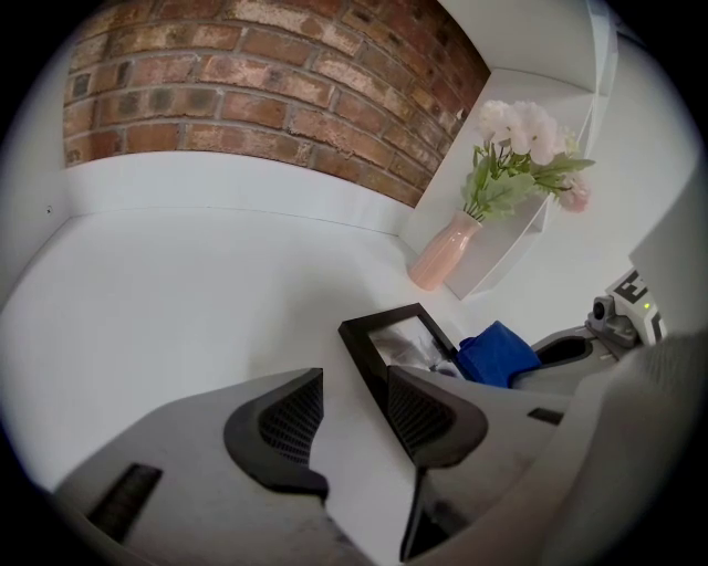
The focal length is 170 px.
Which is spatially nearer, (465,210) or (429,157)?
(465,210)

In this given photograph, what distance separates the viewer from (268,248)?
0.584 ft

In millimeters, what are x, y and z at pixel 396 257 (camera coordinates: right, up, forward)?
(80, 49, 312)

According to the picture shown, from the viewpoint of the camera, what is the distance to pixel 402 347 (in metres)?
0.138

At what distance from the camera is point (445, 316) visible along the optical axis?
0.225 m

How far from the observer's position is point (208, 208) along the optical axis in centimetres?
18.6

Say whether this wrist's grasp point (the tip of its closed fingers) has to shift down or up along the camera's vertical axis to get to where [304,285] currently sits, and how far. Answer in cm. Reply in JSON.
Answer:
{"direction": "up", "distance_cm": 5.0}

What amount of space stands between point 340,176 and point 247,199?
0.679ft

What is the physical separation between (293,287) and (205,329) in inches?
3.22

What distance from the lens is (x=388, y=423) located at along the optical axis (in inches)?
3.70

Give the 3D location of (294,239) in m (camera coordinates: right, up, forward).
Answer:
(-0.080, 0.059, 0.213)

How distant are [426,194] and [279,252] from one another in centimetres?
35.2

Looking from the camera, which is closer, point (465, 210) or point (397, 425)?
point (397, 425)

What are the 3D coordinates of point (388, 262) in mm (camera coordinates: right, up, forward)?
(58, 34, 278)

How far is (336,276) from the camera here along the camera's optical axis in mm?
191

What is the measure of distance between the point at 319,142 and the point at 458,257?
324mm

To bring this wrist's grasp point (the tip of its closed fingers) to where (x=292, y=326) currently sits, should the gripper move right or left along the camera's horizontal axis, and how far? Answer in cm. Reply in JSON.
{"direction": "left", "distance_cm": 5.6}

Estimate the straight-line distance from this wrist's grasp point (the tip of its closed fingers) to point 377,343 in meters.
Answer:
0.024

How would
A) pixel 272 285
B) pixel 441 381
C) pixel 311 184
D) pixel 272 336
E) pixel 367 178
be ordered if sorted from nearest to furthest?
pixel 441 381 → pixel 272 336 → pixel 272 285 → pixel 311 184 → pixel 367 178

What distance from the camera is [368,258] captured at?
259 millimetres

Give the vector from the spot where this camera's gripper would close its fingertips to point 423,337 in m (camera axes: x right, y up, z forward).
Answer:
(0.062, -0.003, 0.050)

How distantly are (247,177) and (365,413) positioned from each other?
1.009 ft

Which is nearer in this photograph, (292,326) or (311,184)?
(292,326)

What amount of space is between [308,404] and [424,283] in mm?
231

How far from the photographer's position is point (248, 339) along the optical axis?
10.0 centimetres

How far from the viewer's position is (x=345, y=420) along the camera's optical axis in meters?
0.087

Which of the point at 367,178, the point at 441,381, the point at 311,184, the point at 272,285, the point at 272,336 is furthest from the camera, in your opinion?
the point at 367,178
